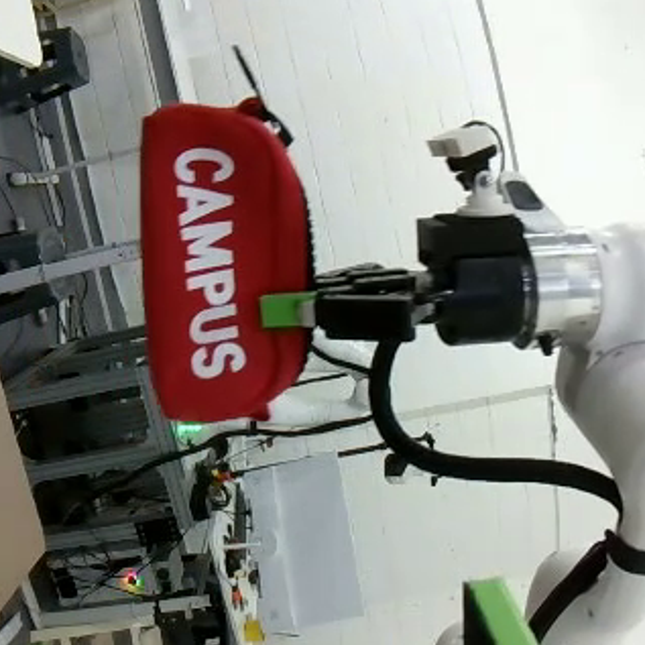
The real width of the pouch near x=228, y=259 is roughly 4.2 inches.
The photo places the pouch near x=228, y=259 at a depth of 18.2 inches.
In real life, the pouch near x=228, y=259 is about 8.0 inches long.
